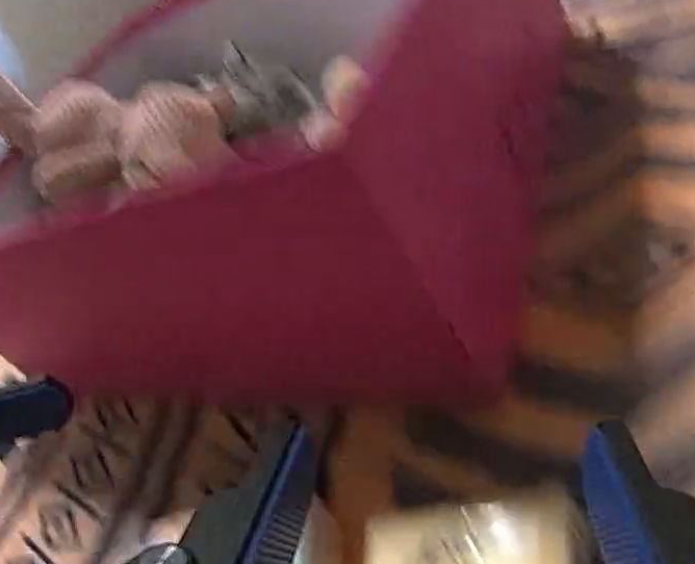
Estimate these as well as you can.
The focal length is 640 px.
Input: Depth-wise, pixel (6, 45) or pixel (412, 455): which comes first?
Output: pixel (412, 455)
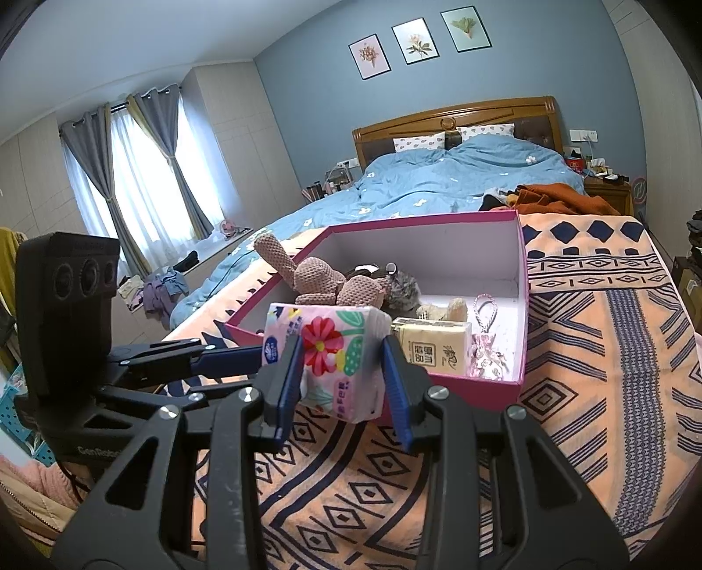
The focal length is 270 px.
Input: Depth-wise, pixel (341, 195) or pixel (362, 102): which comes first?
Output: pixel (341, 195)
